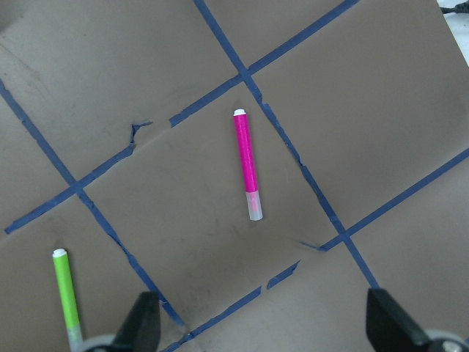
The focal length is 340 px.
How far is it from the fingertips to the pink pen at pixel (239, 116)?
0.266 m.
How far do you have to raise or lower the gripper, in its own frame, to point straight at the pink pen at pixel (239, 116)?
0.105 m up.
